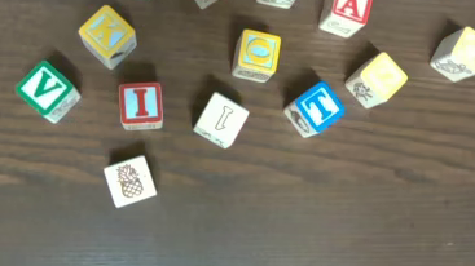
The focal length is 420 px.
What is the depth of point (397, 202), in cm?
35.5
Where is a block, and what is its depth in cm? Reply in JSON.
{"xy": [108, 32], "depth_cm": 30.6}
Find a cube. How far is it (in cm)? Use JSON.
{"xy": [378, 80], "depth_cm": 33.1}
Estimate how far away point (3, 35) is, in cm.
32.7
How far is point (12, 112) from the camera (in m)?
0.322
